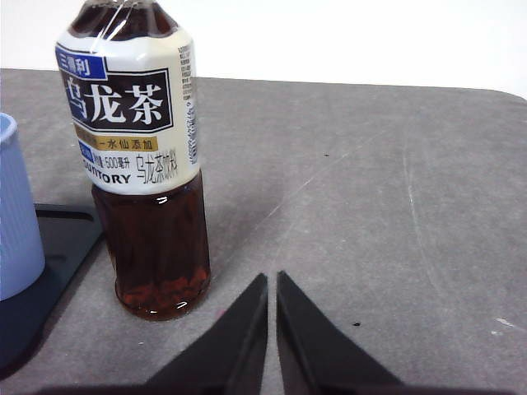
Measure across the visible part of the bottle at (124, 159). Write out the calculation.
Actual size: about 5.8 cm
Edges: (82, 163), (196, 154)
Size in the image = sqrt((196 - 82)^2 + (163 - 154)^2) = 114 px
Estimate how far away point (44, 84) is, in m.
0.599
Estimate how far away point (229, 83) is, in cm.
66.0
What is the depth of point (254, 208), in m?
0.356
